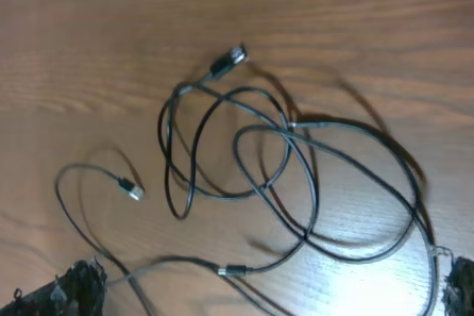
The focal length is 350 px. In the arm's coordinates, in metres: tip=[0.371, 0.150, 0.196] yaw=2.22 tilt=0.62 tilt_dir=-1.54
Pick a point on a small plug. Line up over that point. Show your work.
Small plug: at (129, 186)
Where the gripper would land: (397, 195)
Gap right in the picture ≈ -0.300 m
Gap up in the picture ≈ -0.015 m (as if seen from straight overhead; perspective puts the point's pixel above the landing spot)
Picture right, in the arm's axes = (cos(yaw), sin(yaw)) = (cos(2.22), sin(2.22)) = (-0.605, 0.797)
Picture up, in the arm's axes = (-sin(yaw), cos(yaw)) = (-0.797, -0.605)
Move = gap right * picture right + gap up * picture up = -0.300 * (-0.605, 0.797) + (-0.015) * (-0.797, -0.605) = (0.193, -0.230) m
Goal = tip + move = (0.371, 0.150) + (0.193, -0.230) = (0.564, -0.080) m
Length of the move = sqrt(0.193^2 + (-0.230)^2) = 0.300 m
Lined up to begin with (within 0.02 m)? 0.300 >= 0.02, so no
